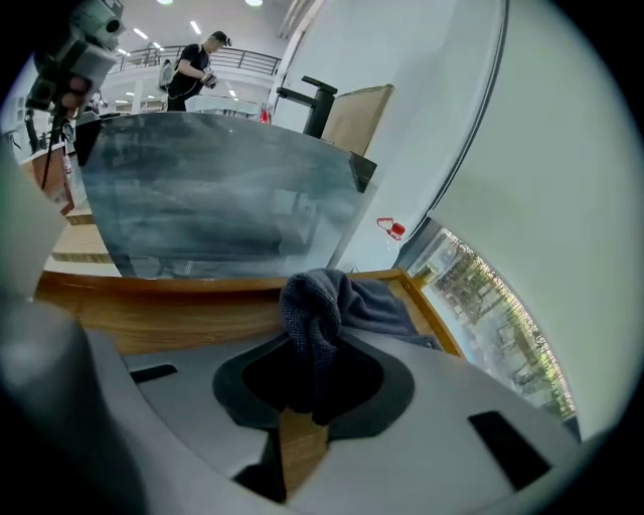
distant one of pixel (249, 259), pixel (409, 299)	pixel (249, 259)
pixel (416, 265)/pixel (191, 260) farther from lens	pixel (416, 265)
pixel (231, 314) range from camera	0.104 m
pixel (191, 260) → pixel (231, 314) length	0.226 m
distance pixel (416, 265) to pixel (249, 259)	0.649 m
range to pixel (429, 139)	0.259 m
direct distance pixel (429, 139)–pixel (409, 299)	0.365 m
